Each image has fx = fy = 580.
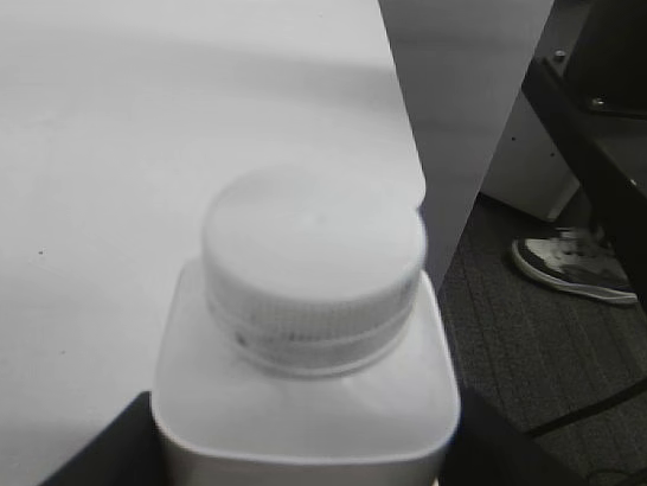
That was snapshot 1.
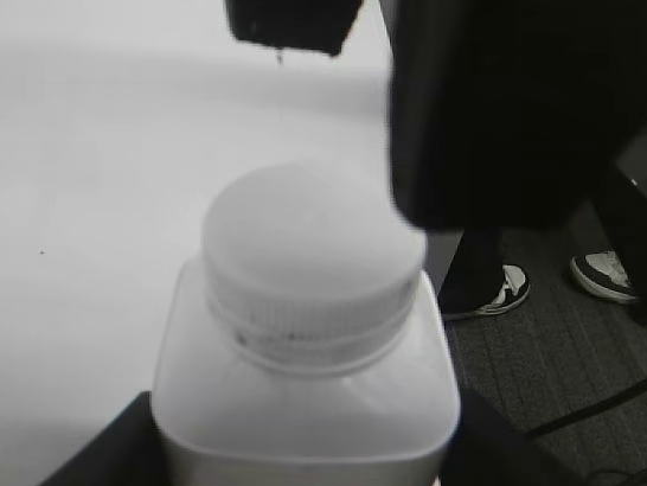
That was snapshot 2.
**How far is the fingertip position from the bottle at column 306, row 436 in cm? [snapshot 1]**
2.3 centimeters

